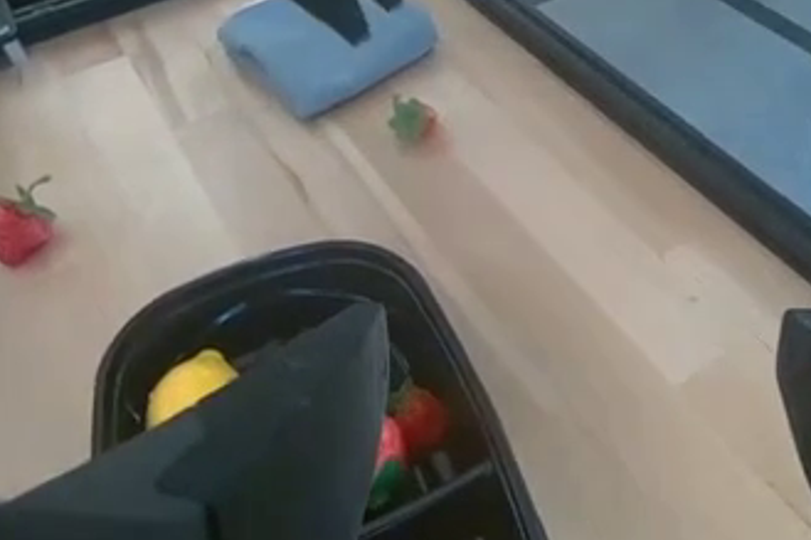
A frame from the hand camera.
Left/right offset of the red strawberry near (x=417, y=408) with respect to the end effector (meters)? Leave out the unit. Count right as positive.
-0.052
In the wrist cam view, is the red strawberry near (x=417, y=408) up or down from where the gripper points, and by how much (meters)? Leave out the unit. Positive means down.
+0.149
How far ahead of the fingertips, along the gripper's axis, is the red strawberry near (x=417, y=408) (meters)? Leave out the unit.
0.220
